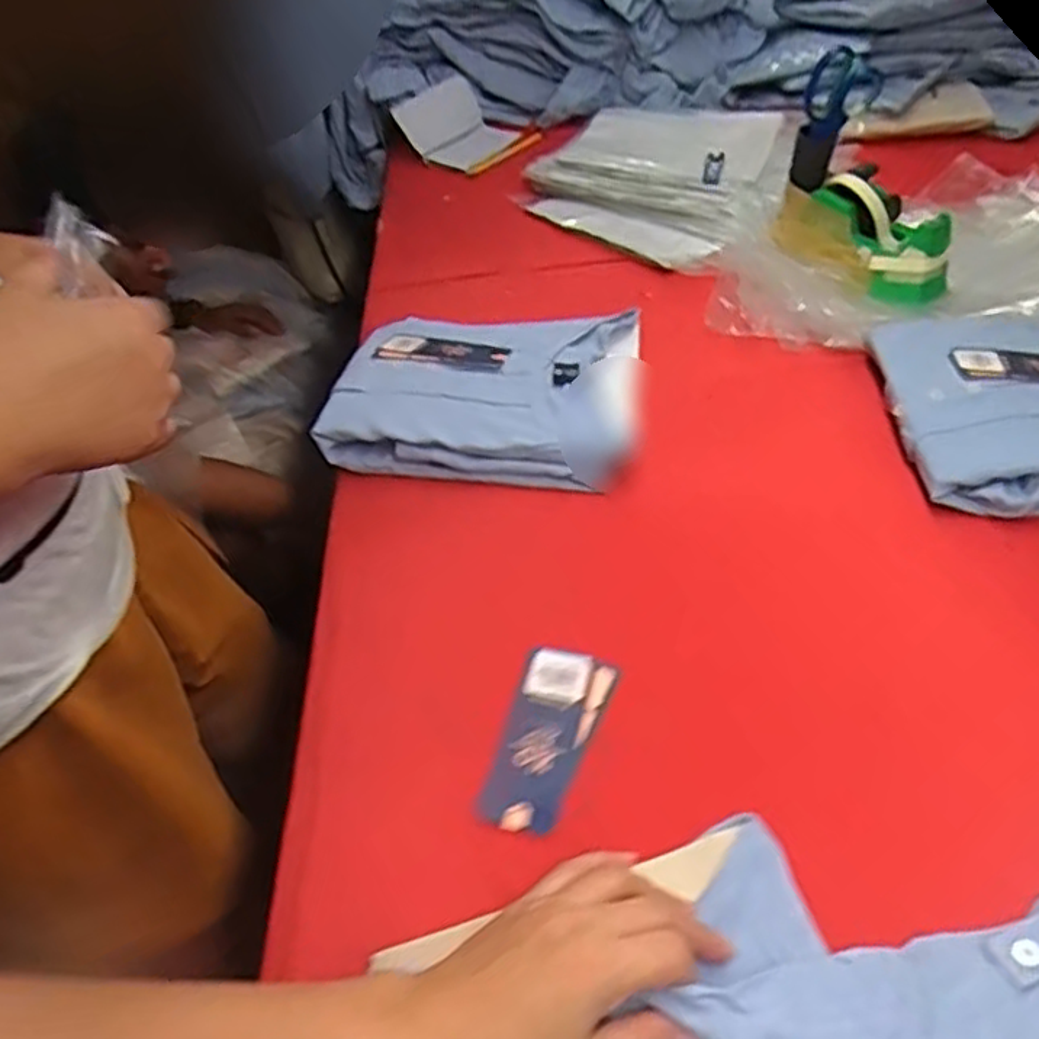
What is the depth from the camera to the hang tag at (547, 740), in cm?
48.7
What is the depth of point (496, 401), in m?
0.70
